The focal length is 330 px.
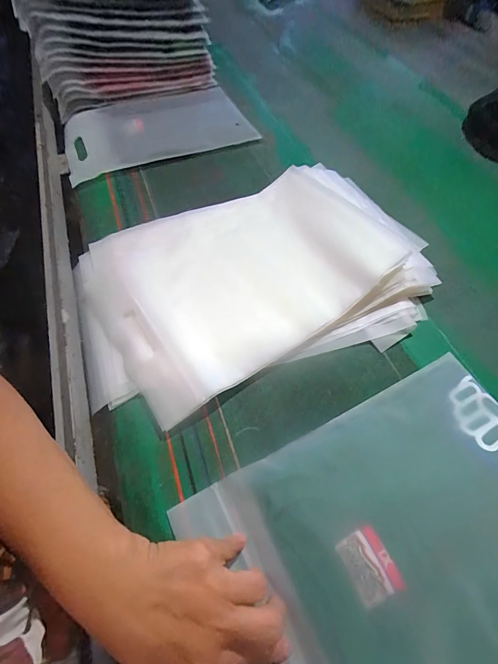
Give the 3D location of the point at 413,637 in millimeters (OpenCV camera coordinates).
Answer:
(133, 246, 267)

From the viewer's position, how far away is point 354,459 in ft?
1.10

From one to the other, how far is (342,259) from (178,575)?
40.4 cm

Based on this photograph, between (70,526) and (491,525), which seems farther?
(491,525)

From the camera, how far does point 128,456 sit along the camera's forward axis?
353 mm

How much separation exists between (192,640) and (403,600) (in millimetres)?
176

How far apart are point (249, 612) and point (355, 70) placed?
3.670 ft

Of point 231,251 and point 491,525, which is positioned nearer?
point 491,525

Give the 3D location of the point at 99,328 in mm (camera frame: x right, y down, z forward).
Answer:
(-191, -4, 424)

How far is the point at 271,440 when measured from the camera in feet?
1.18

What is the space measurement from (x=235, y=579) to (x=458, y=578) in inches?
7.78

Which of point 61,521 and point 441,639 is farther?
point 441,639

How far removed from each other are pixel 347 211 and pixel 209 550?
46.3cm

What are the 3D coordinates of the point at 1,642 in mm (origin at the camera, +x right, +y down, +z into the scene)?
(-154, 194, 207)

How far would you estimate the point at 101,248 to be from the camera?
0.50 metres

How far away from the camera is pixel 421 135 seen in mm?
977

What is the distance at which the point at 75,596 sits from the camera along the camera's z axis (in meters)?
0.23

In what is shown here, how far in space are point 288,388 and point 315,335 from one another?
7.8 cm

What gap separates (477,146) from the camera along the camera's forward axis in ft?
2.43

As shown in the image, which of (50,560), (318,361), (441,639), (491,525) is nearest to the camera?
(50,560)

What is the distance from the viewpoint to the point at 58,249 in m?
0.51

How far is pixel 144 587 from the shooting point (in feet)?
0.76

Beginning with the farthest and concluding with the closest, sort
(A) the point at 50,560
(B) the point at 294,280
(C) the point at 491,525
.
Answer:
(B) the point at 294,280 > (C) the point at 491,525 > (A) the point at 50,560
